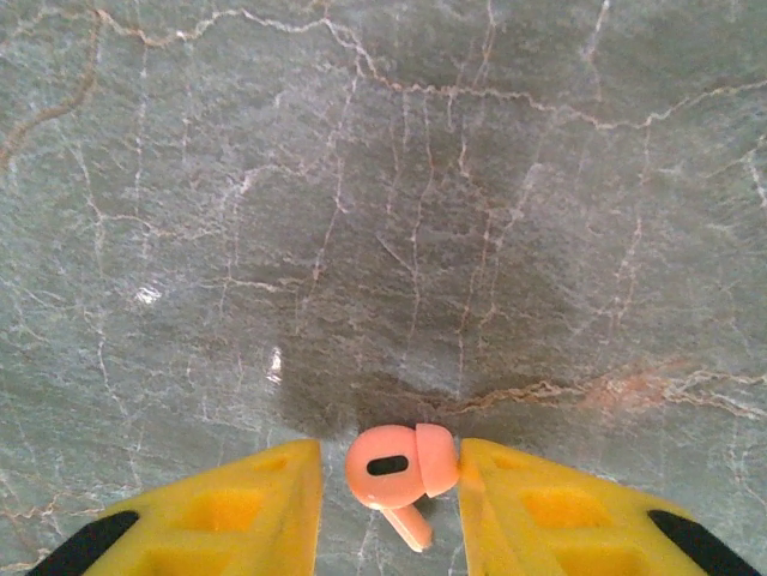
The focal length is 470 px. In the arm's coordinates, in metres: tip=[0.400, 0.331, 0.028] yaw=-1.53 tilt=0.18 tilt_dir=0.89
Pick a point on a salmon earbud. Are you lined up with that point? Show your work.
Salmon earbud: at (398, 465)
Where the gripper would land: (390, 460)
Offset right in the image ≈ 0.002 m
Offset up in the image ≈ 0.002 m
Image right, in the arm's axes = (cos(yaw), sin(yaw)) = (cos(-1.53), sin(-1.53)) = (0.041, -0.999)
Image up, in the arm's axes = (-sin(yaw), cos(yaw)) = (0.999, 0.041)
Move = offset right * image right + offset up * image up = 0.002 * (0.041, -0.999) + 0.002 * (0.999, 0.041) = (0.002, -0.002) m
Target = tip + move = (0.400, 0.331) + (0.002, -0.002) = (0.402, 0.329) m
Distance to move = sqrt(0.002^2 + (-0.002)^2) = 0.003 m
Lined up (within 0.02 m)? 0.003 < 0.02, so yes
